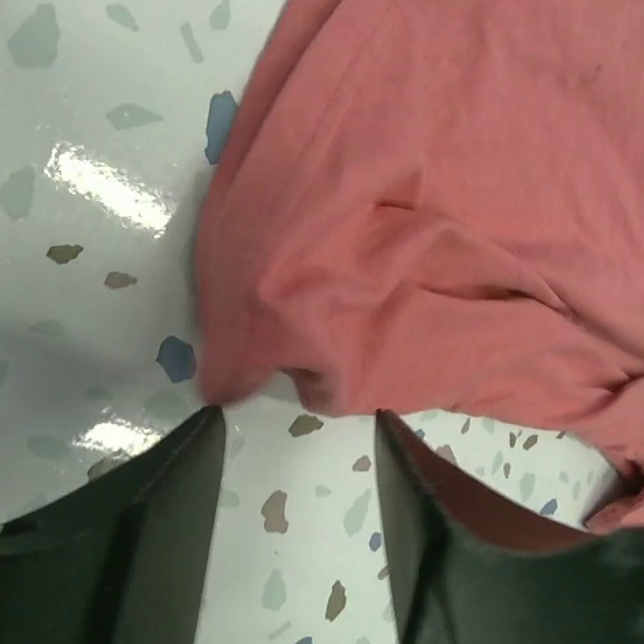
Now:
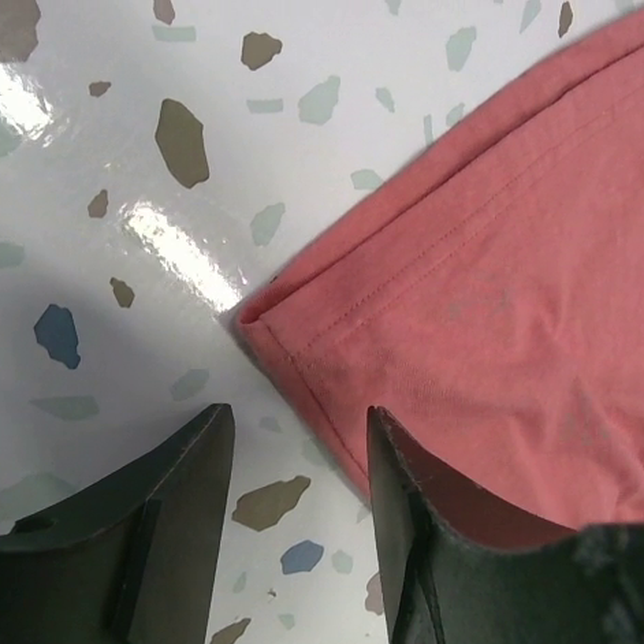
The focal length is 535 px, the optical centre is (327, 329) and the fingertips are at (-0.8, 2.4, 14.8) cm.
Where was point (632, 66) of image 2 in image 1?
out of view
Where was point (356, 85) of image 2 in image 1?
[76, 6]
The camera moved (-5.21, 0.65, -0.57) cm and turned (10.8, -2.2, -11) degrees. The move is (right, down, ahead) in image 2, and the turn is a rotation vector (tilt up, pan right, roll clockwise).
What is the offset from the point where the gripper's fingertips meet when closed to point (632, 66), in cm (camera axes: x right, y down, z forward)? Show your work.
In image 1: out of view, so can't triangulate
Depth by eye ≈ 21.7 cm
Right of the camera ≈ 12.6 cm
Down from the camera ≈ -10.9 cm
From the fingertips = (right, down, depth) - fingertips = (12.6, -10.9, 21.7) - (-0.8, 2.4, 14.8) = (13.4, -13.3, 6.9) cm
Between the fingers? no
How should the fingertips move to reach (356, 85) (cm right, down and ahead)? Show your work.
In image 1: (76, 6)
Lens distortion: small
With the camera's turn undone = (76, 6) rotated by (-10.8, 2.2, 11) degrees = (172, 100)
Disparity in x = 172 - 356 = -184 px
Pixels from centre = 172 - 327 = -155 px
Depth = (focal length · move right - pixels from centre · move ahead) / disparity = (535 · (-5.21) - (-155) · (-0.57)) / (-184) = (-2787.35 - 88.35) / (-184) = -2875.7 / (-184) = 15.6 cm
Right of the camera = (x - centre x) · depth / focal length = (356 - 327) · 15.6 / 535 = 0.8 cm
Down from the camera = (y - centre y) · depth / focal length = (85 - 329) · 15.6 / 535 = -7.1 cm
From the fingertips = (right, down, depth) - fingertips = (0.8, -7.1, 15.6) - (-0.8, 2.4, 14.8) = (1.6, -9.5, 0.8) cm
Between the fingers? no
